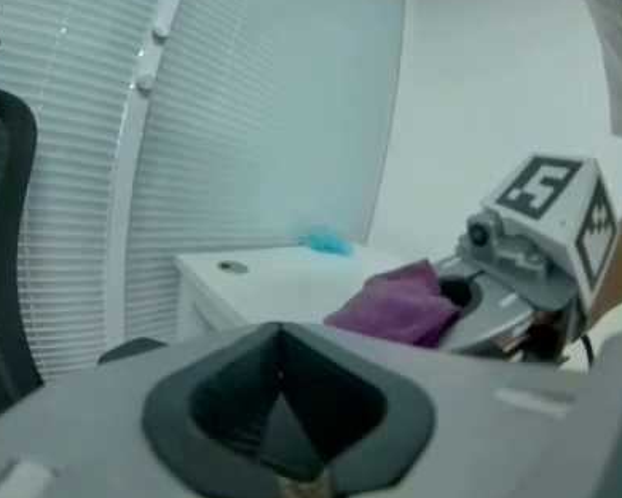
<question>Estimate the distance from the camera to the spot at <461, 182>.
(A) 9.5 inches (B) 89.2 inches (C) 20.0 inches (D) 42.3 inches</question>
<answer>D</answer>
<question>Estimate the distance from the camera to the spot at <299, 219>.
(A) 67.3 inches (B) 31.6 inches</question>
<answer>B</answer>
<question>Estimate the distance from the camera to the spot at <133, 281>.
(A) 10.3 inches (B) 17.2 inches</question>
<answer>B</answer>
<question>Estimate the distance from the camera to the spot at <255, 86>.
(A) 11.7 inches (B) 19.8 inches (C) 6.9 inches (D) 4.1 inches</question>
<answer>B</answer>
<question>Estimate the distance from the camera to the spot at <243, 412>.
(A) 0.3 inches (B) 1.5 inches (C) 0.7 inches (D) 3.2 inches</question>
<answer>D</answer>
